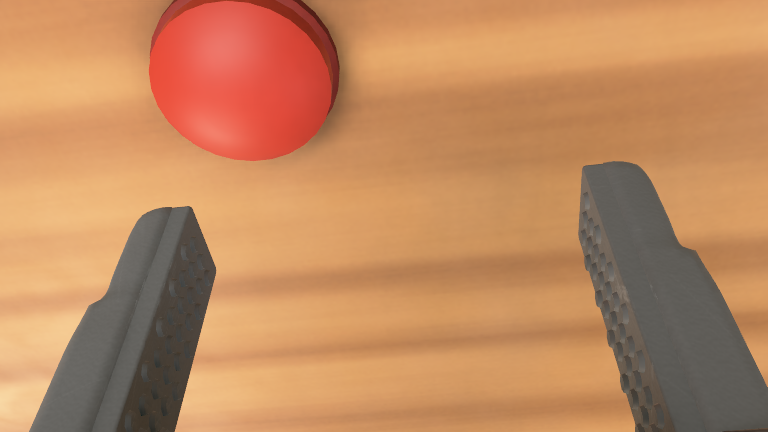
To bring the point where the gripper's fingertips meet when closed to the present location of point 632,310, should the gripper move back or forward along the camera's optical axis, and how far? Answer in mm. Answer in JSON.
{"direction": "back", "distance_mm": 34}

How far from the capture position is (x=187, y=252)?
122 millimetres

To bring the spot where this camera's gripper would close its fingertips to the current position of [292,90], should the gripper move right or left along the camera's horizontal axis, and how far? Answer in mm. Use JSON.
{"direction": "left", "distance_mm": 22}

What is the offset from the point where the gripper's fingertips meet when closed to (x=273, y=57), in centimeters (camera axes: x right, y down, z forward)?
(-2.6, -3.7, 3.2)

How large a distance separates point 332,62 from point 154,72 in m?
0.042

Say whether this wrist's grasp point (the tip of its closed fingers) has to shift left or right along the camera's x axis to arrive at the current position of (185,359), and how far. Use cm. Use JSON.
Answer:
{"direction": "left", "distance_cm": 3.4}

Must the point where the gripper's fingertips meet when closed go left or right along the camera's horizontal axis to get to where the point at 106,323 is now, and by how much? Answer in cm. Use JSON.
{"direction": "left", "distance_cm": 4.2}

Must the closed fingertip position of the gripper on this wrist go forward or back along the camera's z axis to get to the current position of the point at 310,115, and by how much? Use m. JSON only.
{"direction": "forward", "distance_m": 0.044}

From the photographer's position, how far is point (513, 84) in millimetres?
184

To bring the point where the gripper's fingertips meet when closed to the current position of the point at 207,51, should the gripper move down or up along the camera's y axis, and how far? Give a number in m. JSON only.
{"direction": "up", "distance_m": 0.038}

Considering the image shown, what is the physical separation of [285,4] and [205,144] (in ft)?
0.133

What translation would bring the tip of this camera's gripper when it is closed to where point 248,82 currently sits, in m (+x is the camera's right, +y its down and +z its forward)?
(-0.032, -0.031, 0.033)

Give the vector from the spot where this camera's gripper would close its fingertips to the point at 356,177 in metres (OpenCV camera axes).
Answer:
(-0.009, -0.012, 0.073)

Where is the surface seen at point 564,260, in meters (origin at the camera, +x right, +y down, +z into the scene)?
(0.057, 0.014, 0.224)

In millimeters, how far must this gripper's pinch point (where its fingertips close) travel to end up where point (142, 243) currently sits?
43

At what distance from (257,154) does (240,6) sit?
3.8cm

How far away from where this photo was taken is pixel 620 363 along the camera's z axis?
0.107 metres

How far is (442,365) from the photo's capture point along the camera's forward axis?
0.258 m

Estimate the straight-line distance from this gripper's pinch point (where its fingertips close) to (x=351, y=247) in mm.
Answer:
92

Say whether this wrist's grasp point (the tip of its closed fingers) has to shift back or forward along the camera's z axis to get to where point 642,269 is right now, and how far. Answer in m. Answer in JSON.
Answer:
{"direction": "back", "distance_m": 0.029}
